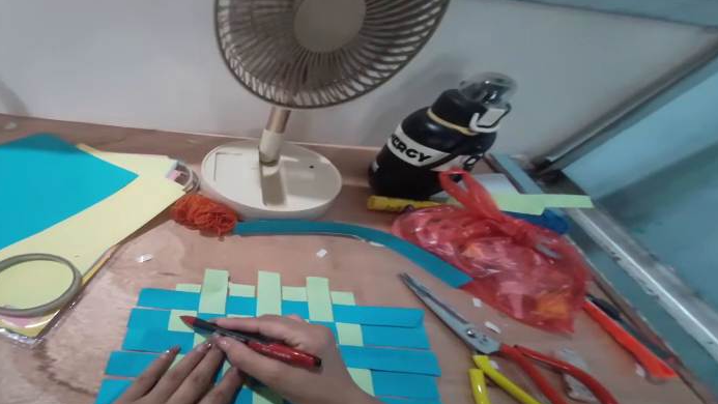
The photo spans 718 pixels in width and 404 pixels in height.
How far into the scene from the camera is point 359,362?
0.304 metres

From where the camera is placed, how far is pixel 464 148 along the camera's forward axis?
0.462 meters

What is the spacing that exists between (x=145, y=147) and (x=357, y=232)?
358 mm

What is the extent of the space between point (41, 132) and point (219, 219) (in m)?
0.361

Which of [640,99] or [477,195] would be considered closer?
[477,195]

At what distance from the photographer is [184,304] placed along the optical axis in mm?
274

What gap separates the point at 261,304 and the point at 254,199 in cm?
16.6

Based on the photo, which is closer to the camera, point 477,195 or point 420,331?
point 420,331

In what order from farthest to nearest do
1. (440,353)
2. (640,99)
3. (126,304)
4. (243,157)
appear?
1. (640,99)
2. (243,157)
3. (440,353)
4. (126,304)

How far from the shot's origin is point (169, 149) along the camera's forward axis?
1.511 feet

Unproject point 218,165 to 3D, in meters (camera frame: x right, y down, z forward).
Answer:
(-0.177, -0.069, 0.414)

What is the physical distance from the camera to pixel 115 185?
353 mm

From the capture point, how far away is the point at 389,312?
0.364 m

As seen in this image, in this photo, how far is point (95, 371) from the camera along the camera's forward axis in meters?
0.189

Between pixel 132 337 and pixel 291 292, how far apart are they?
0.172 metres

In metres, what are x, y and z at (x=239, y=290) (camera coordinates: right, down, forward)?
(-0.116, 0.119, 0.311)

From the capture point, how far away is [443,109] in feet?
1.531

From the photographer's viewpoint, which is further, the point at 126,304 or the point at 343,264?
the point at 343,264

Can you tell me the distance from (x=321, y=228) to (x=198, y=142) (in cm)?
27.4

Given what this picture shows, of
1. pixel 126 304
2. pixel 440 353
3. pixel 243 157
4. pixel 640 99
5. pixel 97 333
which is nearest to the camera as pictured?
pixel 97 333

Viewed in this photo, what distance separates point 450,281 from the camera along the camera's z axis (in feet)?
1.440

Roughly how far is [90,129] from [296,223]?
391mm

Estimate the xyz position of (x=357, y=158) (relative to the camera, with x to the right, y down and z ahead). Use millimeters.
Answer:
(-9, -91, 593)
